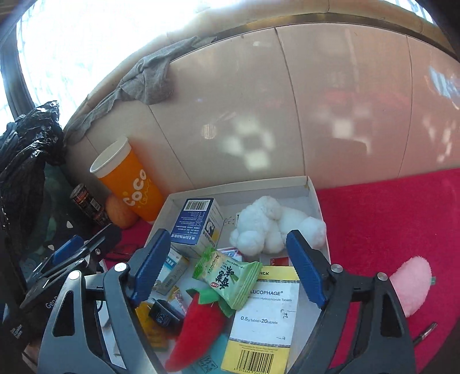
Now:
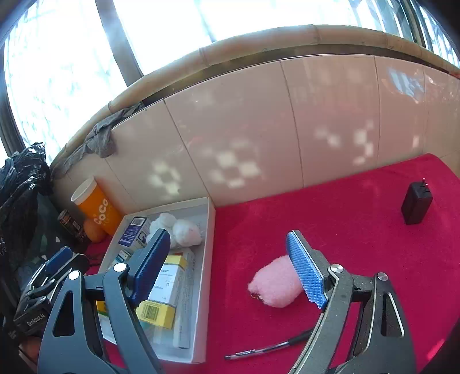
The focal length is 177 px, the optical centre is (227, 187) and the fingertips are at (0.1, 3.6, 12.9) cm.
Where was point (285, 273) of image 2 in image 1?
[424, 279]
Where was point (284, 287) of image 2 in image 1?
[423, 295]
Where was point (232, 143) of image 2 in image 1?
[354, 109]
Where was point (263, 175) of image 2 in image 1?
[377, 155]
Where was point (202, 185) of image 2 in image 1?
[300, 158]
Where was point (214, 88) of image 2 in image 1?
[345, 34]
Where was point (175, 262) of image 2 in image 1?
[291, 277]
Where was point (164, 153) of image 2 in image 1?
[258, 103]
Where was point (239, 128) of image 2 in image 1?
[363, 93]
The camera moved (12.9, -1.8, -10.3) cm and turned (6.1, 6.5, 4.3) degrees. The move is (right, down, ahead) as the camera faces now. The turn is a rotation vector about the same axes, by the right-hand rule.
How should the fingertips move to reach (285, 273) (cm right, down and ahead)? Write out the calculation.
Same point in image 1: (424, 279)
Lens distortion: too large to triangulate
Estimated depth ≈ 18.8 cm
Right of the camera ≈ 7.0 cm
Down from the camera ≈ 10.3 cm
Offset = (right, down, depth) - fingertips = (7.0, 10.3, 18.8) - (0.1, 3.6, 12.9) = (6.9, 6.7, 5.9) cm
If I closed now, would that point be between the fingertips? no
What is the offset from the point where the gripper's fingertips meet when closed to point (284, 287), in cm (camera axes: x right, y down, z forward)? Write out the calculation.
Same point in image 1: (423, 295)
Lens distortion: too large to triangulate
Estimated depth ≈ 17.7 cm
Right of the camera ≈ 6.6 cm
Down from the camera ≈ 11.7 cm
Offset = (right, down, depth) - fingertips = (6.6, 11.7, 17.7) - (0.1, 3.6, 12.9) = (6.5, 8.1, 4.8) cm
If I closed now, would that point be between the fingertips? no
